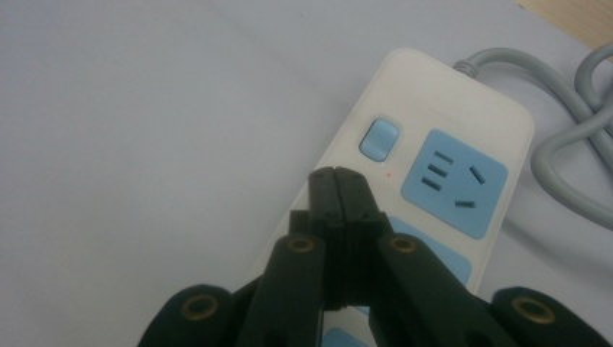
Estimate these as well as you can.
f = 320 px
* **lens-to-white power strip @ [434, 145] distance:** 12 centimeters
* **foreground pick, the spot at [570, 90] vs the pale blue rocker switch @ [380, 139]:** the pale blue rocker switch @ [380, 139]
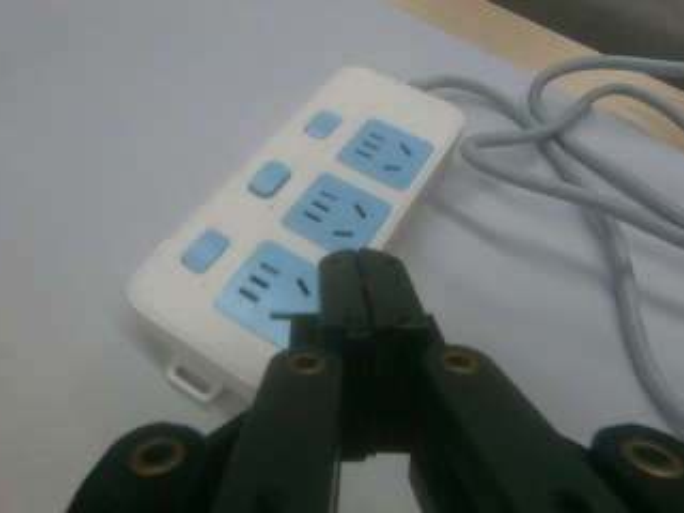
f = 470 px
* **lens-to-white plastic power strip @ [291, 229] distance:** 18 centimeters
* **foreground pick, the spot at [563, 90] vs the spot at [420, 443]:** the spot at [420, 443]
